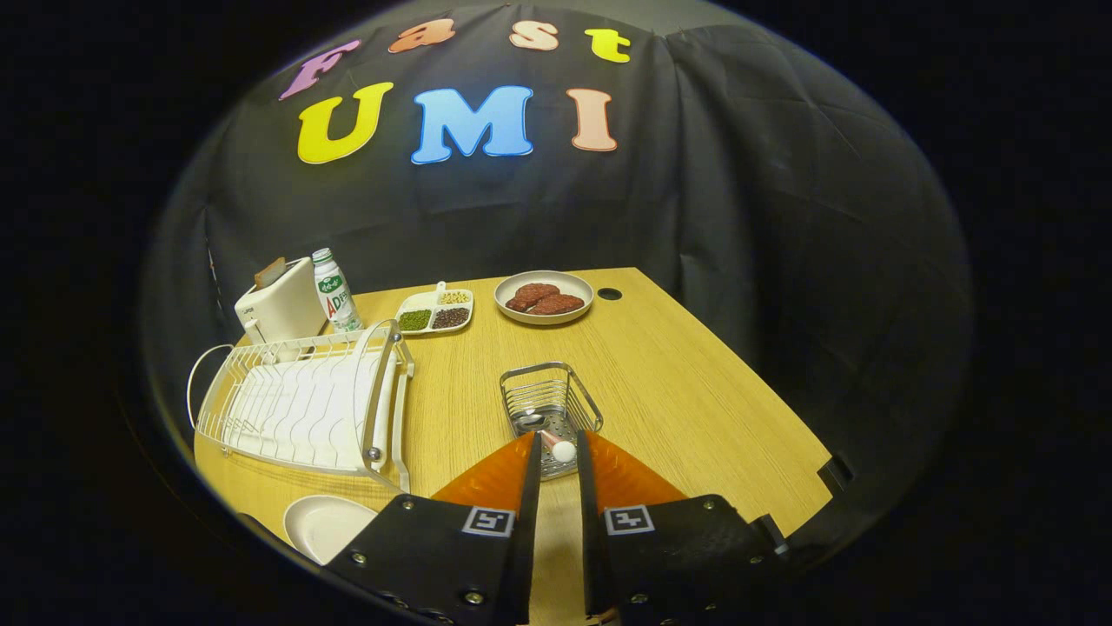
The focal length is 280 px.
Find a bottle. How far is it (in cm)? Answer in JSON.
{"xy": [334, 292], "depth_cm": 37.1}
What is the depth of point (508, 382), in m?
0.39
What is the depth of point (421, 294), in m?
0.58
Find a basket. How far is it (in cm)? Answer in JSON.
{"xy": [546, 398], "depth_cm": 31.6}
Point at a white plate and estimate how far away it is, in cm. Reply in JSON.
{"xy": [573, 285], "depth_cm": 62.2}
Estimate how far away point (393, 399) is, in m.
0.33
